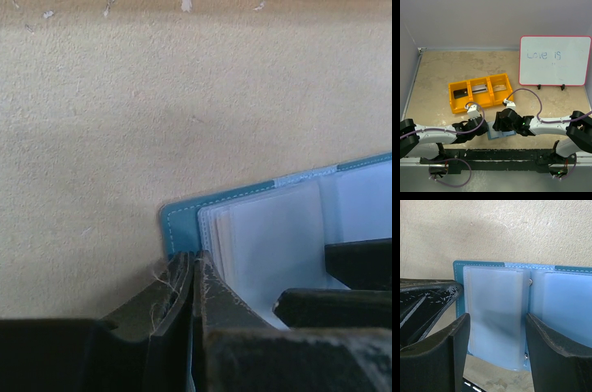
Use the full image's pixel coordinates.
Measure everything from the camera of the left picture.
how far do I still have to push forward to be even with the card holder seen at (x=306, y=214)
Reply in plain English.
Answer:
Along the tool axis, the card holder seen at (x=306, y=214) sits beyond the tool tip by 3.5 centimetres.
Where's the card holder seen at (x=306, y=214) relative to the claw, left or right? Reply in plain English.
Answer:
With the gripper as reference, the card holder seen at (x=306, y=214) sits to the right.
